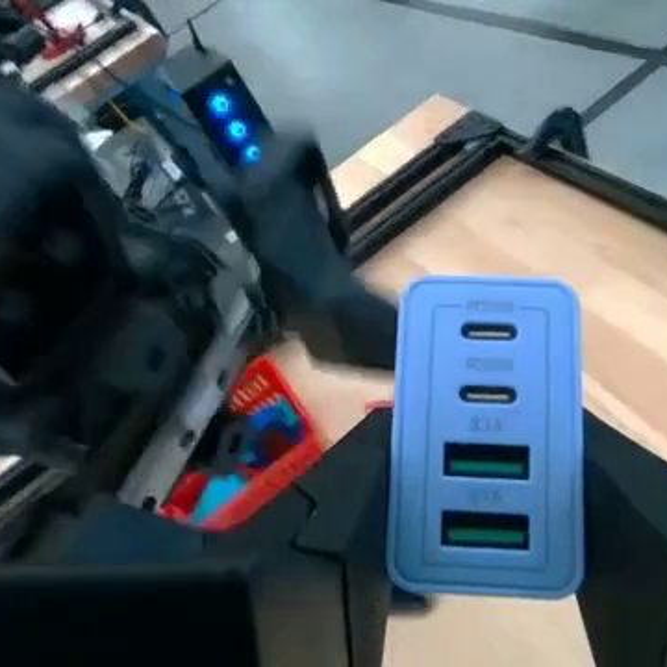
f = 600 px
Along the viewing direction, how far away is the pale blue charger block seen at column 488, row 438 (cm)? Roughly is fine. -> Depth: 9 cm.
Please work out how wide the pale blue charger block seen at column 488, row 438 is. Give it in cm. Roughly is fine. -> Roughly 3 cm.
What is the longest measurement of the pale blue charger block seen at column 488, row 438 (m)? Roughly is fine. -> Estimated 0.04 m.
